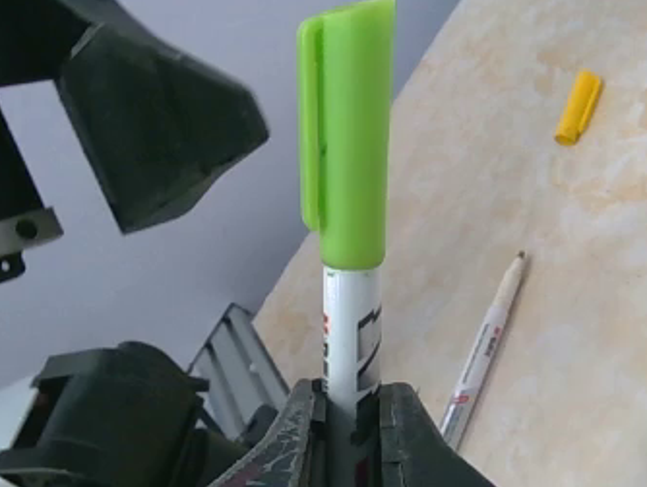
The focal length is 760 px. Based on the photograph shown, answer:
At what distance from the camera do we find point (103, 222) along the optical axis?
2.219 feet

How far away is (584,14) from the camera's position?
17.74 inches

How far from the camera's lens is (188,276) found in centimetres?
70.8

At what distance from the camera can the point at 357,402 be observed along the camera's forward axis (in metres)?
0.131

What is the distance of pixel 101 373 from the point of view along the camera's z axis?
0.371 m

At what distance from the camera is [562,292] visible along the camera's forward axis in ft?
1.088

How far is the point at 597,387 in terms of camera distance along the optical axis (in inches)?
11.20

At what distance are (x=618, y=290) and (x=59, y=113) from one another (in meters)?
0.499

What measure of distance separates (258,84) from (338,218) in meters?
0.581

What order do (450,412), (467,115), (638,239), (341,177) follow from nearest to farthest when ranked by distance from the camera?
1. (341,177)
2. (638,239)
3. (450,412)
4. (467,115)

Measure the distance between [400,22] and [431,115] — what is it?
17.5 cm

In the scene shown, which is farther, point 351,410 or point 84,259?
point 84,259

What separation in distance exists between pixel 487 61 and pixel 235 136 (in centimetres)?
39.7

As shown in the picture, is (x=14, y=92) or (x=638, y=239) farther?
(x=14, y=92)

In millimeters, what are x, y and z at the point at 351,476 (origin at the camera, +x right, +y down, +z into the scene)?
(5, 42, 134)

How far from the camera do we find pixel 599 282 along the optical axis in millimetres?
315

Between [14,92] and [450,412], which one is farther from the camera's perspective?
[14,92]

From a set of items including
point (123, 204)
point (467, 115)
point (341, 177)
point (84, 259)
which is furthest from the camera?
point (84, 259)

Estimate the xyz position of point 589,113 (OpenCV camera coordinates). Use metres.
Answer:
(0.137, -0.067, 0.387)

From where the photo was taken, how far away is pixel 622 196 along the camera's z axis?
332 mm

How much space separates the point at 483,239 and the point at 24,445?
10.00 inches

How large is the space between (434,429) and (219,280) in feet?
2.003

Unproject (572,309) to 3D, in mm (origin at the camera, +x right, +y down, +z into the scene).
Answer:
(108, 28, 320)
